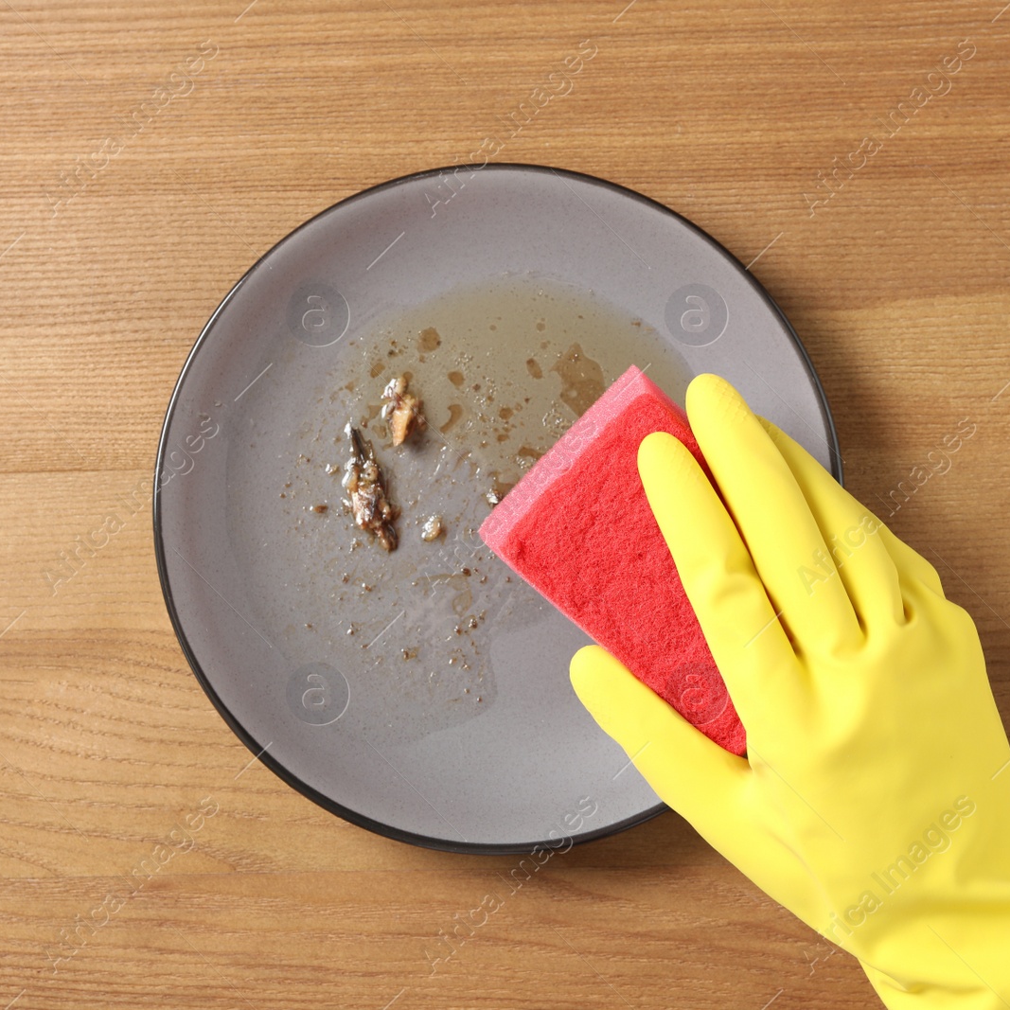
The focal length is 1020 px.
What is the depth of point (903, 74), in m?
0.322
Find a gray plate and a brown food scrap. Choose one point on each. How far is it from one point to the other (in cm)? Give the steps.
Gray plate: at (488, 401), depth ≈ 31.1 cm
Brown food scrap: at (368, 491), depth ≈ 30.8 cm
Difference in the image plane ≈ 4.5 cm
Depth difference = 31.1 − 30.8 = 0.3 cm
Straight-line distance = √(difference in the image plane² + depth difference²) = √(4.5² + 0.3²) = 4.5 cm
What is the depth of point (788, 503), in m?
0.270
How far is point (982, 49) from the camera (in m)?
0.323
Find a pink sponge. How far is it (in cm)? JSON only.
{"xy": [615, 553], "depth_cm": 28.3}
